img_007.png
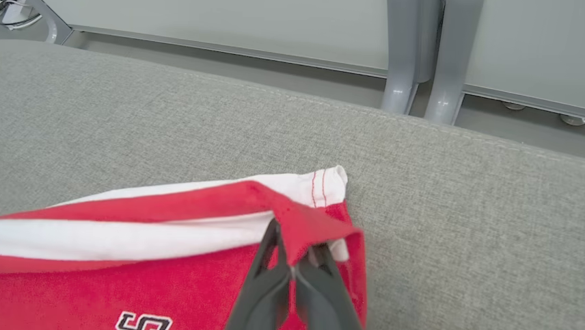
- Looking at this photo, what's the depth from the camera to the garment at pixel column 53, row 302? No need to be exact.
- Roughly 166 millimeters.
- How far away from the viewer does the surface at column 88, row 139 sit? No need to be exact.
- 233 millimeters, roughly.
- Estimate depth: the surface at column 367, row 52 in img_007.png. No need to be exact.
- Somewhere near 500 millimeters.
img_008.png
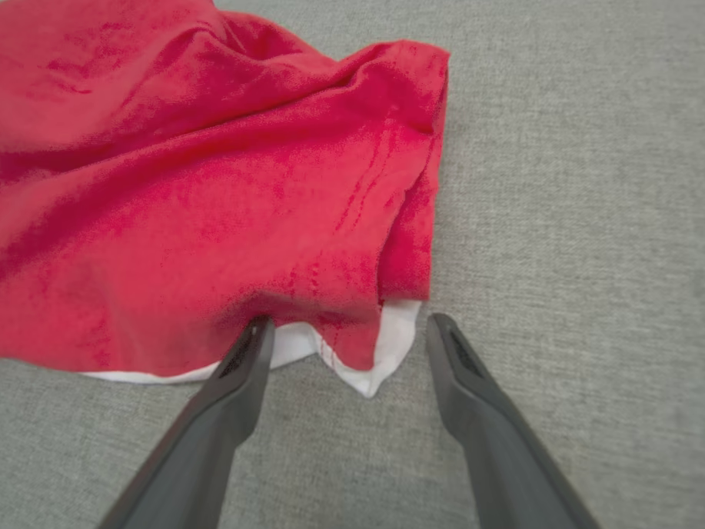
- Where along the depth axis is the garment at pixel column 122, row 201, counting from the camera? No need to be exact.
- The camera is 124 millimeters from the garment at pixel column 122, row 201.
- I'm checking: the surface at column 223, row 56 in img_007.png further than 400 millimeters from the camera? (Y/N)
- Y
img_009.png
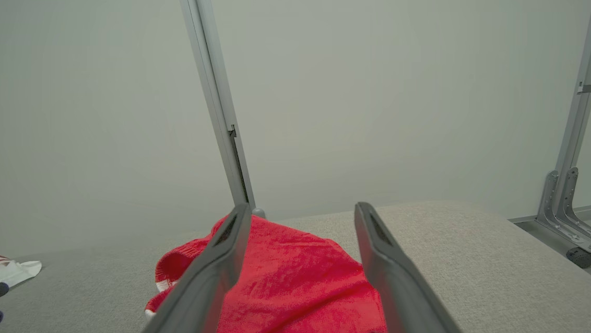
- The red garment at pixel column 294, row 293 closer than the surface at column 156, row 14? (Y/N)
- Y
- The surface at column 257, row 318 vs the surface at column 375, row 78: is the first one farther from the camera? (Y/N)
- N
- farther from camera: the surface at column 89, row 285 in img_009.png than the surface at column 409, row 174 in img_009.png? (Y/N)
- N
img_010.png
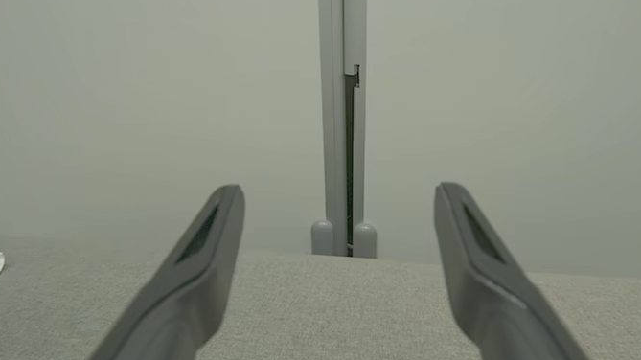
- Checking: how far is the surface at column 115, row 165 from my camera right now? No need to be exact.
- Around 816 millimeters.
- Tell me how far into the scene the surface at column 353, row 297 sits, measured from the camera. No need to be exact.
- The surface at column 353, row 297 sits about 386 millimeters away.
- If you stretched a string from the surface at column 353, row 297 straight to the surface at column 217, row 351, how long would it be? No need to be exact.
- I'd say 117 millimeters.
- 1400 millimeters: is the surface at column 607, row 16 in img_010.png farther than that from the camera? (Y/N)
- N
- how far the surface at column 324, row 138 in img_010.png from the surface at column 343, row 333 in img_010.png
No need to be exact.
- Just about 426 millimeters.
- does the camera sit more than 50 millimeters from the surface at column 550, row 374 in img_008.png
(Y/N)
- Y
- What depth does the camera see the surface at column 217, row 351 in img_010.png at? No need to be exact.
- I'd estimate 321 millimeters.
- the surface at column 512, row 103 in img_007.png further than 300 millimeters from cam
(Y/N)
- Y
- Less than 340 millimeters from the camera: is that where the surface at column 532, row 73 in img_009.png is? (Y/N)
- N
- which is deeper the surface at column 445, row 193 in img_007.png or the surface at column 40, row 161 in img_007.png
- The surface at column 40, row 161 in img_007.png is the more distant one.
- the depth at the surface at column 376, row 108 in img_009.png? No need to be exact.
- The depth is 695 millimeters.
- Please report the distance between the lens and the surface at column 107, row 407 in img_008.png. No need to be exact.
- 119 millimeters, roughly.
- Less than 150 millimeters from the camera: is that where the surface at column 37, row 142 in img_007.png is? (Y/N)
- N
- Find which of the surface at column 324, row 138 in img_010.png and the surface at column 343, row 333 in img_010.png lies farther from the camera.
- The surface at column 324, row 138 in img_010.png, by depth.
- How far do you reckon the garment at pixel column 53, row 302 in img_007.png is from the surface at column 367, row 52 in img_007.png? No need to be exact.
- Roughly 468 millimeters.
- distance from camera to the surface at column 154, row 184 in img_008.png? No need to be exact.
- Close to 124 millimeters.
